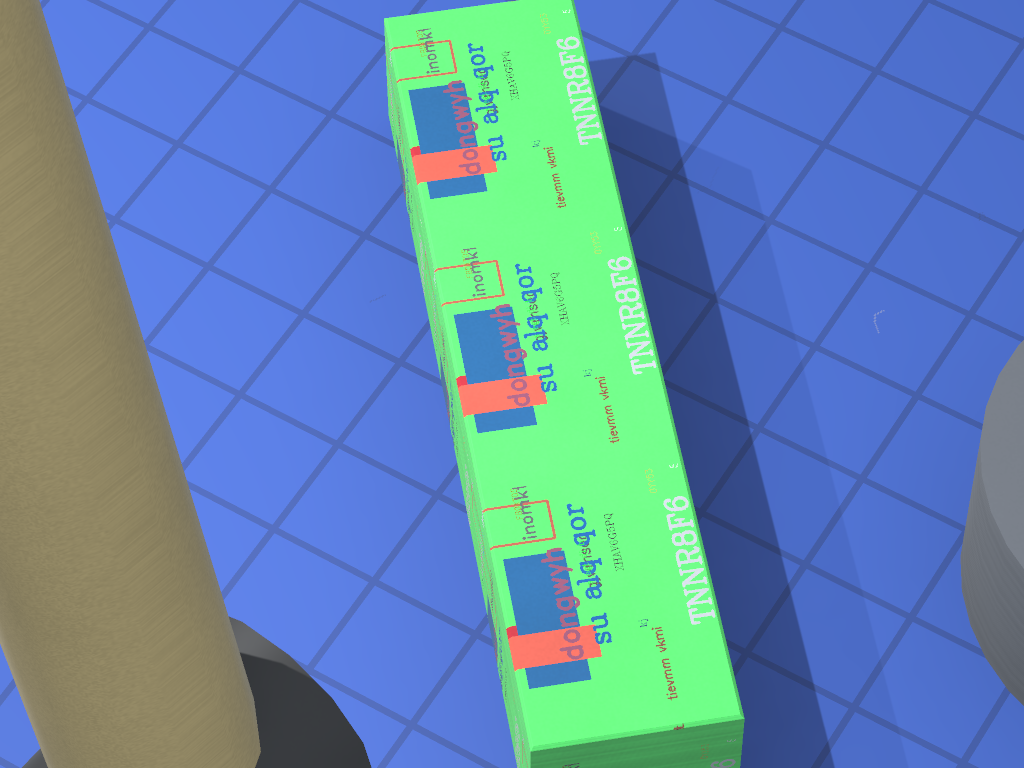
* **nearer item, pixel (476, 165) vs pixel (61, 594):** pixel (61, 594)
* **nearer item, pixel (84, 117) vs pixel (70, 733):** pixel (70, 733)
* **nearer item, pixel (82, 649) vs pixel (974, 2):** pixel (82, 649)
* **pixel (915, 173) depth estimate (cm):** 95.3
